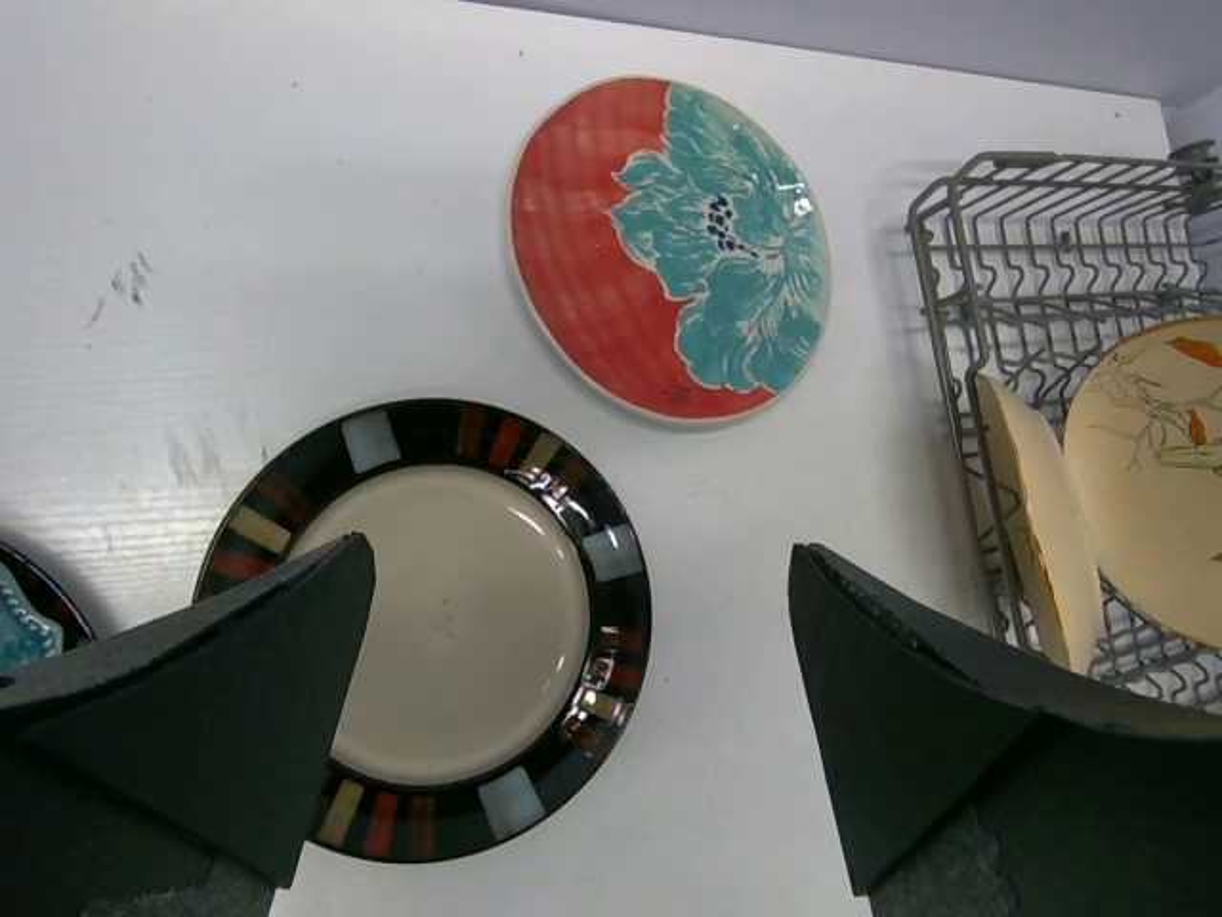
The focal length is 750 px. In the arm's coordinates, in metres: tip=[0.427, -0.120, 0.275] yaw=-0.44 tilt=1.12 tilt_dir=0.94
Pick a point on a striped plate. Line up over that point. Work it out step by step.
Striped plate: pixel (440, 612)
Where the gripper would land: (417, 589)
Error right in the picture ≈ 0.013 m
Error up in the picture ≈ -0.011 m
Picture right, in the arm's axes = (cos(yaw), sin(yaw)) = (cos(-0.44), sin(-0.44)) = (0.905, -0.426)
Picture up, in the arm's axes = (-sin(yaw), cos(yaw)) = (0.426, 0.905)
Move = error right × picture right + error up × picture up = 0.013 × (0.905, -0.426) + (-0.011) × (0.426, 0.905) = (0.007, -0.015) m
Target = tip + move = (0.427, -0.120) + (0.007, -0.015) = (0.434, -0.135) m
Length of the move = √(0.007² + (-0.015)²) = 0.017 m
Lined up before moving (within 0.02 m)? 0.017 < 0.02, so yes
